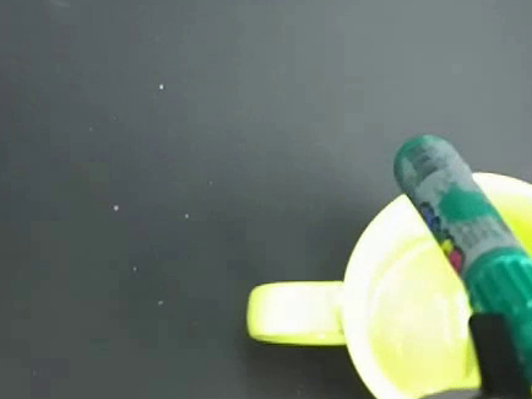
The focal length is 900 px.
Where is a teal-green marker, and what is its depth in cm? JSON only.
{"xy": [500, 274], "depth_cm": 18.5}
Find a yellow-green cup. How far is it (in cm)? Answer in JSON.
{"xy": [391, 314], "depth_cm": 37.2}
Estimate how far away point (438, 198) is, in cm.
22.0
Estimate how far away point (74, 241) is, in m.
0.39
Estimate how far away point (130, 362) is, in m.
0.38
